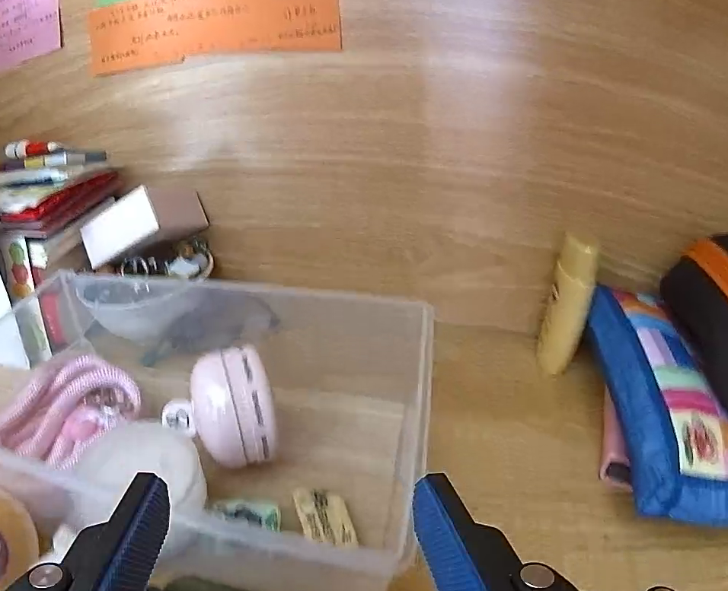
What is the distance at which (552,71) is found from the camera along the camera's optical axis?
0.281 m

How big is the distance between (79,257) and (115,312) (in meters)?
0.067

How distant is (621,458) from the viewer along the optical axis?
23.0cm

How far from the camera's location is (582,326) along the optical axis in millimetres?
301

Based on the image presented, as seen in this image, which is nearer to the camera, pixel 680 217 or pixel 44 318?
pixel 44 318

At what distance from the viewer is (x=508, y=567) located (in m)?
0.075

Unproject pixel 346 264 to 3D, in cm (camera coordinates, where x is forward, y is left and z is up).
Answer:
(37.1, 1.3, 2.5)

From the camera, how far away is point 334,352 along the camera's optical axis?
0.281 metres

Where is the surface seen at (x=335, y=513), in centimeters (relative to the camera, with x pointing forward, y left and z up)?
(20.5, 1.1, -10.2)

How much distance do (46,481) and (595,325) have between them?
12.85 inches

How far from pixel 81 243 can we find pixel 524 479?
1.149ft

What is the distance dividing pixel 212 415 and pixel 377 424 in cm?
11.1

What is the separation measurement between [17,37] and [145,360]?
33.3 cm

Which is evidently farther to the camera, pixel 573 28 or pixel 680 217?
pixel 680 217

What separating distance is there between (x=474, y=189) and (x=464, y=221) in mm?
26

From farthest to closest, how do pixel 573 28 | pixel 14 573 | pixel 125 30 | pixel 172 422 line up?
pixel 125 30 > pixel 573 28 > pixel 172 422 > pixel 14 573

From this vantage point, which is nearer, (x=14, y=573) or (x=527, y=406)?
(x=14, y=573)

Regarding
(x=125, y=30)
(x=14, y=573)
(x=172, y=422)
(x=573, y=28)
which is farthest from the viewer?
(x=125, y=30)

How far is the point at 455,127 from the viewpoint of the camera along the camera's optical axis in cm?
31.3

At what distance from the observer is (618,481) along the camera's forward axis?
0.236 meters

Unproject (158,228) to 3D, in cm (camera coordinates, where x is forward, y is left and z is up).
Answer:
(29.6, 13.7, 4.9)

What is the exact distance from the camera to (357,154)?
332 millimetres

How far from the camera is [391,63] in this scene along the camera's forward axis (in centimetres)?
29.8
